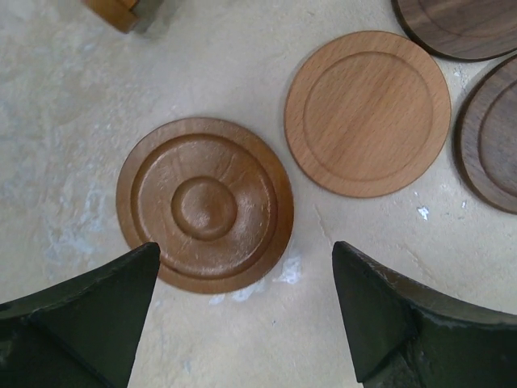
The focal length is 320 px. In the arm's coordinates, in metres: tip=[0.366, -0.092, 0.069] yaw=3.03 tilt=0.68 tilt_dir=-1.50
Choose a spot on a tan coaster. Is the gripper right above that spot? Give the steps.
Tan coaster: pixel (367, 117)
Spot straight below the gripper: (258, 226)
Offset right in the picture ≈ 0.060 m
Offset up in the picture ≈ 0.064 m
Picture right, in the arm's axes = (cos(yaw), sin(yaw)) = (cos(3.03), sin(3.03)) = (-0.994, 0.111)
Picture up, in the arm's axes = (-sin(yaw), cos(yaw)) = (-0.111, -0.994)
Move = offset right × picture right + offset up × picture up = 0.060 × (-0.994, 0.111) + 0.064 × (-0.111, -0.994) = (-0.067, -0.057) m
New position = tip + move = (0.366, -0.092) + (-0.067, -0.057) = (0.299, -0.149) m
Length of the move = √((-0.067)² + (-0.057)²) = 0.088 m
Lined up (within 0.02 m)? 0.088 ≥ 0.02, so no
